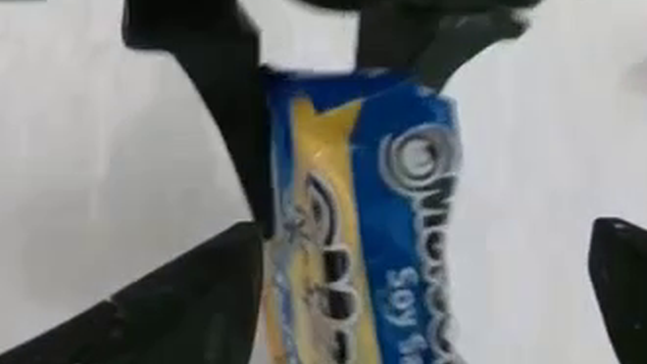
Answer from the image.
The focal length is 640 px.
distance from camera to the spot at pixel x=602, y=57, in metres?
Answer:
0.370 metres.
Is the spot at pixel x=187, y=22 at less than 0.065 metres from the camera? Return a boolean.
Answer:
False
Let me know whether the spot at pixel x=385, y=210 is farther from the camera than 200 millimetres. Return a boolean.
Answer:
False
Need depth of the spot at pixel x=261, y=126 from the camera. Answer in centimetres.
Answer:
16.1 centimetres.
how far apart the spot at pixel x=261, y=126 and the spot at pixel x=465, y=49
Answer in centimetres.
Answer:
5.6 centimetres.
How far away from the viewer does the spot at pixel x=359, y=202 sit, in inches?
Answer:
4.8 inches.
